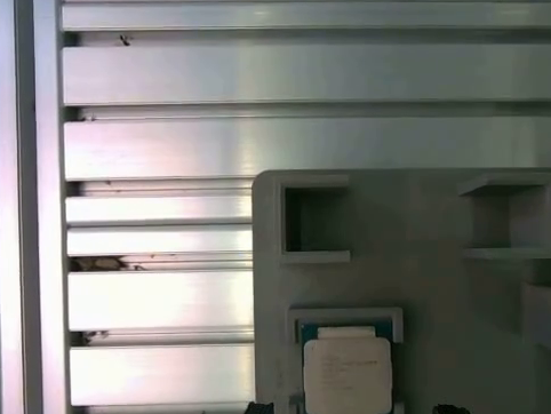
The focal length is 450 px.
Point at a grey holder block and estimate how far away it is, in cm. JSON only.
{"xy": [514, 206], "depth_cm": 22.7}
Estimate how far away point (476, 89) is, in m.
0.24
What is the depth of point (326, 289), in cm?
23.4
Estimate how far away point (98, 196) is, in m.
0.24
